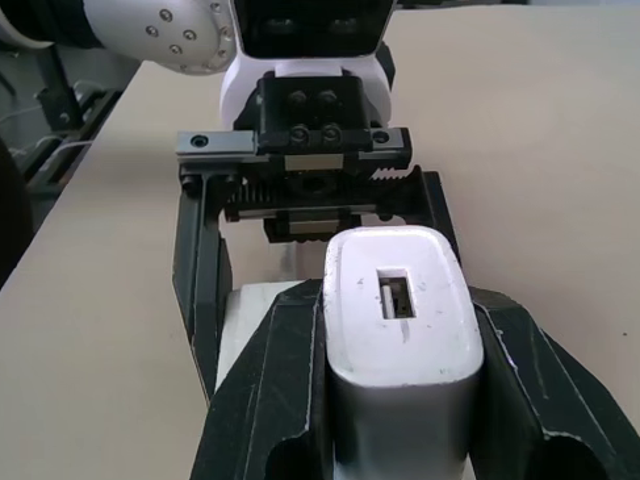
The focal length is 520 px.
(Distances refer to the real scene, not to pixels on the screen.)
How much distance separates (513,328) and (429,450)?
0.071 feet

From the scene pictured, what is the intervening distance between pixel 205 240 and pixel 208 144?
33mm

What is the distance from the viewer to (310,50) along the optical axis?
6.82 inches

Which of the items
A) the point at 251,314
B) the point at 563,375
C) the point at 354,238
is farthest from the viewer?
the point at 251,314

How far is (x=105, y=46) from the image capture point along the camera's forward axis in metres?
0.258

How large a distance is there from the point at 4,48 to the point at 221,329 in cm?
21.9

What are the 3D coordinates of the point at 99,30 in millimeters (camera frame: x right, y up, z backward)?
(-103, 98, -248)

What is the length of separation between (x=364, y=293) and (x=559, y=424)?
0.108 feet

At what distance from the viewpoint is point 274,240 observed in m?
0.195

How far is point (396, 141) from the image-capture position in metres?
0.170

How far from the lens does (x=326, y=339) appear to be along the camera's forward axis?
7.4 cm

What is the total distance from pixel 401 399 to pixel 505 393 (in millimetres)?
14

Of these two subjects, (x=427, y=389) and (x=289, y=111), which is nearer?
(x=427, y=389)

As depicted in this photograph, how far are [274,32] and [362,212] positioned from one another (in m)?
0.065

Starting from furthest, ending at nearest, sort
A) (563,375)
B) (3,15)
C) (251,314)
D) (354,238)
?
(3,15) → (251,314) → (354,238) → (563,375)

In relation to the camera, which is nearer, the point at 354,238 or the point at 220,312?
the point at 354,238

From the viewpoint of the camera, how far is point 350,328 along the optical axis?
7.5 centimetres

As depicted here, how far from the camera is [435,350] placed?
72 millimetres

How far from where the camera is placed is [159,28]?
24.1 centimetres

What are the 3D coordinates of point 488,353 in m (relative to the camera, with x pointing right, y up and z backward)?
(0.024, -0.016, -0.072)

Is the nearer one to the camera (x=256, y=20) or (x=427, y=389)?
(x=427, y=389)

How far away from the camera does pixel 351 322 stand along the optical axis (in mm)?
76

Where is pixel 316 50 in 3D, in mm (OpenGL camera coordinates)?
(-1, 63, -174)
